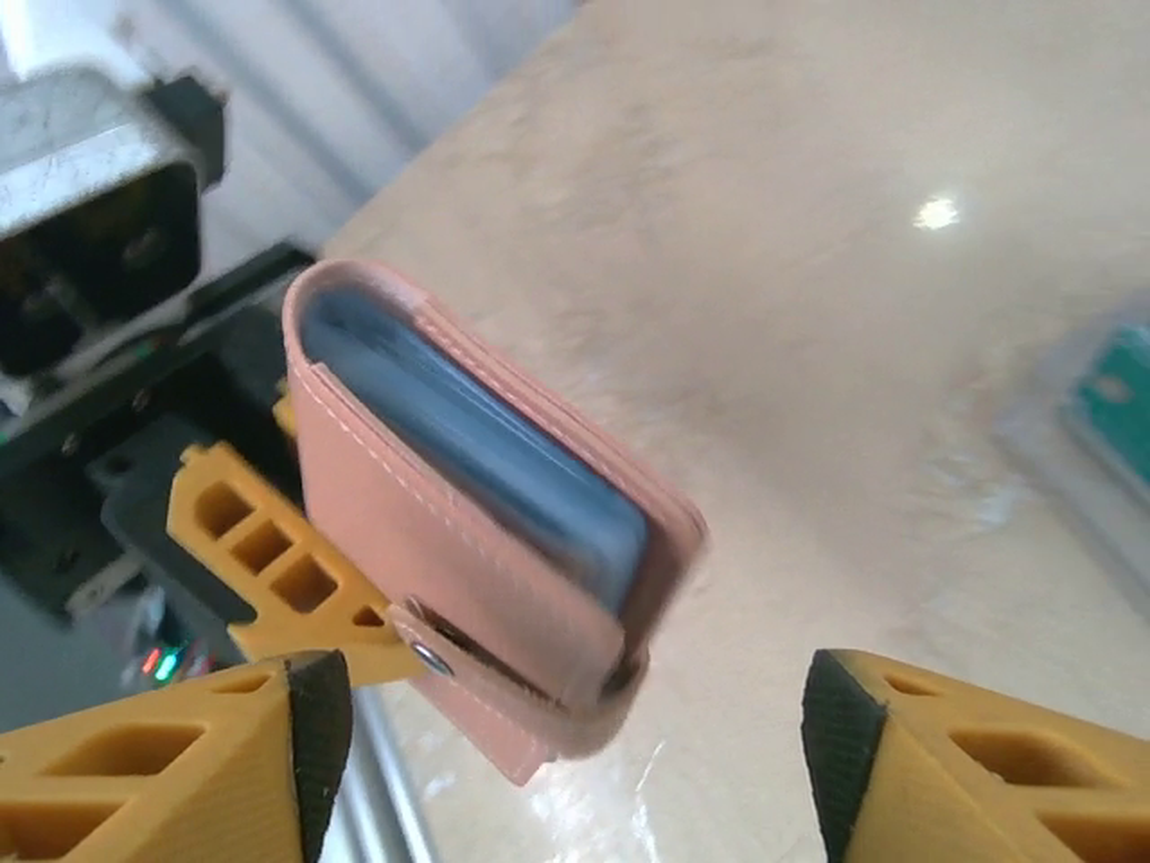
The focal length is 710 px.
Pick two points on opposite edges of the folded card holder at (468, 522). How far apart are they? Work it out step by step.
True size ≈ 7.4 cm
Edge pixels: (288, 382), (643, 677)
Apparent size = √((643 − 288)² + (677 − 382)²) = 462 px
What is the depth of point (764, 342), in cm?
38.7
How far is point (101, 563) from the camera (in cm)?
16.9
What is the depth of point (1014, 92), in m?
0.385
